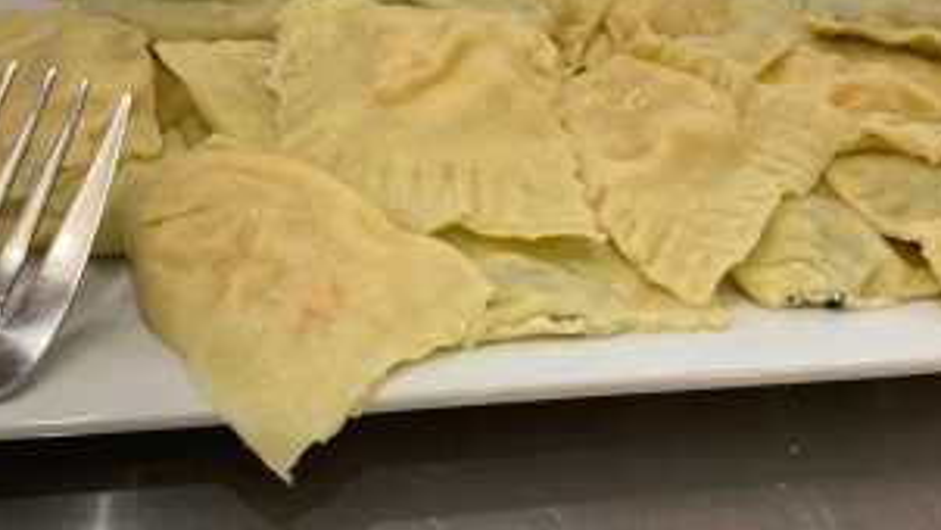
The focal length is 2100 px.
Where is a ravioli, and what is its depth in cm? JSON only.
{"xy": [288, 294], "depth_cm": 33.6}
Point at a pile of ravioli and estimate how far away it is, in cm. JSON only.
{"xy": [509, 151], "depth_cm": 37.3}
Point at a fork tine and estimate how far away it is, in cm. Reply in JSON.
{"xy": [32, 213], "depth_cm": 33.8}
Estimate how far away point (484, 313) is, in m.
0.335
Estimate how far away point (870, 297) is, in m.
0.358
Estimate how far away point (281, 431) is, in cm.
31.8
